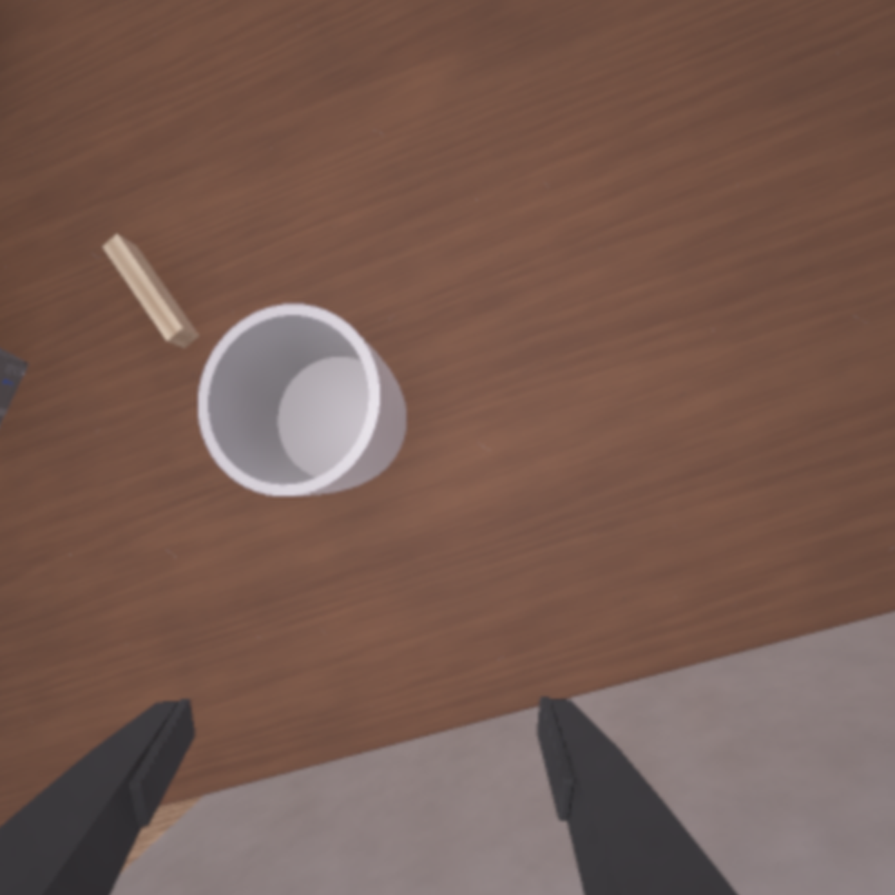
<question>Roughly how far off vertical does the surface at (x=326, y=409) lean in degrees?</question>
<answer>90</answer>
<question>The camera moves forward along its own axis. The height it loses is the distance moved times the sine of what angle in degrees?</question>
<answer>80</answer>
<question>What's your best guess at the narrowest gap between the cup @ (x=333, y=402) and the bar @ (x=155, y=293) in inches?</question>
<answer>2.4</answer>
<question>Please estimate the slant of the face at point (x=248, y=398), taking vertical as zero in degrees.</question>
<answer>3</answer>
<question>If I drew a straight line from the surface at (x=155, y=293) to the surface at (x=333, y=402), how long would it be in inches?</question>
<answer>4.7</answer>
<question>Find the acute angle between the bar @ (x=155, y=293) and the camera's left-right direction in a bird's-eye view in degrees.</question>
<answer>53</answer>
